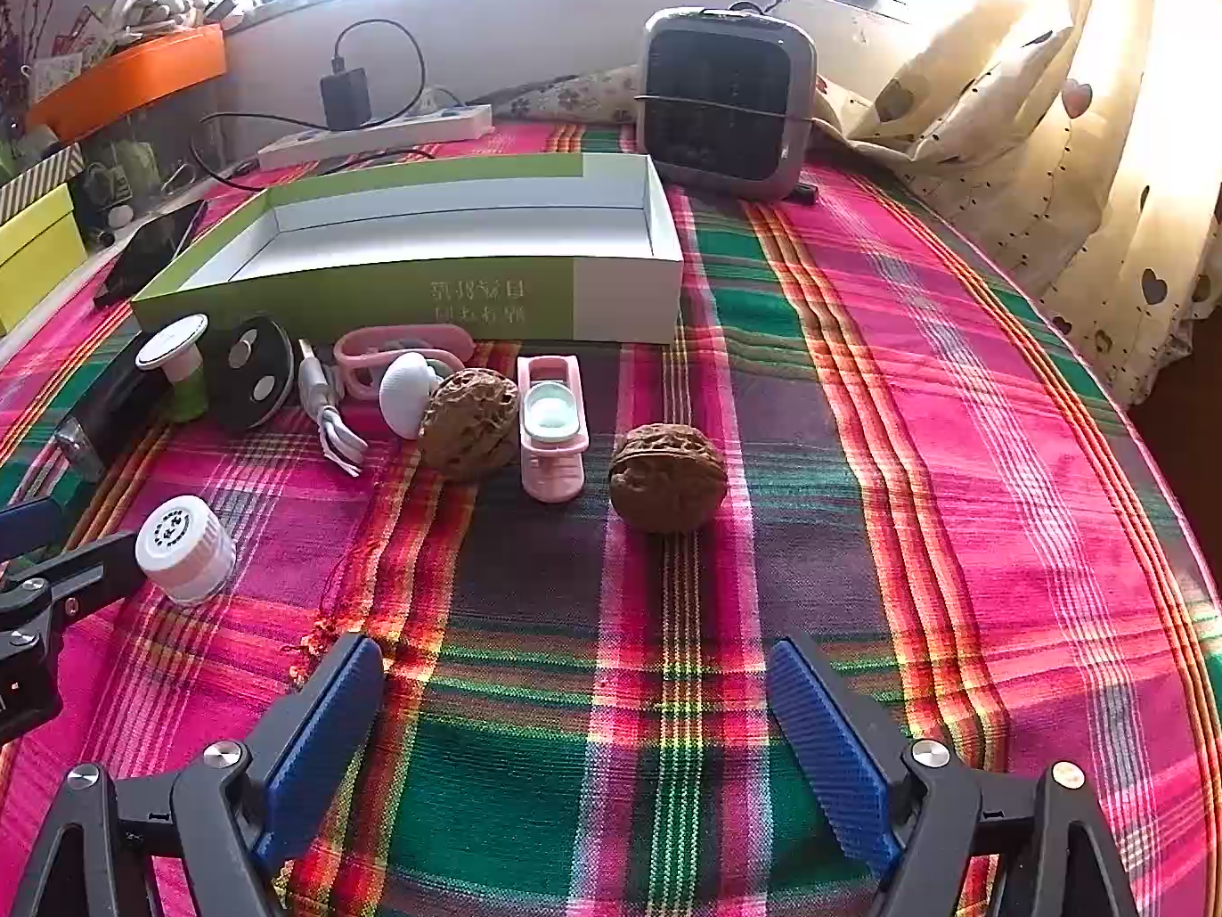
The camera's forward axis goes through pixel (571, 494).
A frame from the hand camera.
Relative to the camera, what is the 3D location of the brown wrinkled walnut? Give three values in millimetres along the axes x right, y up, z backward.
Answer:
(24, 4, -131)
